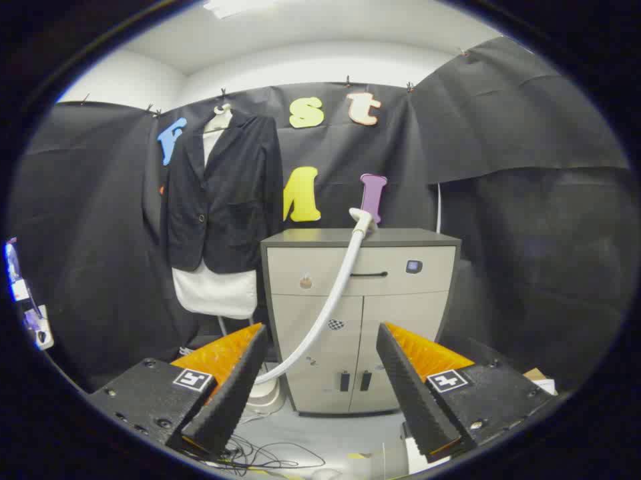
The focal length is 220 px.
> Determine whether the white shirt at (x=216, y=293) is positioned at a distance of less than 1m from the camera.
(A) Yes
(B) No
(A)
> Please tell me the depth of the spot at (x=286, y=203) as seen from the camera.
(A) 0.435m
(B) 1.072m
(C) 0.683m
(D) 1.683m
(B)
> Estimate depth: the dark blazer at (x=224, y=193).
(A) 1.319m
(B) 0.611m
(B)
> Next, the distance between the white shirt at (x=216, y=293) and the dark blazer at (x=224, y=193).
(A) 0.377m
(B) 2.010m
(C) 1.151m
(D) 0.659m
(A)
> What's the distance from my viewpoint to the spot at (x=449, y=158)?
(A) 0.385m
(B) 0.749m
(B)
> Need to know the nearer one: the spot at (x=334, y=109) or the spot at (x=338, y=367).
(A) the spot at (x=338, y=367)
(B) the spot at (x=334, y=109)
(A)
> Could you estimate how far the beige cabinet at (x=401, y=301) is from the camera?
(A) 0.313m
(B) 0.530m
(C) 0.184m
(B)
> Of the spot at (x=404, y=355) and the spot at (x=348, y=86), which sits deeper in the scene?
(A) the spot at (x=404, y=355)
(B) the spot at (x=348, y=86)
(B)
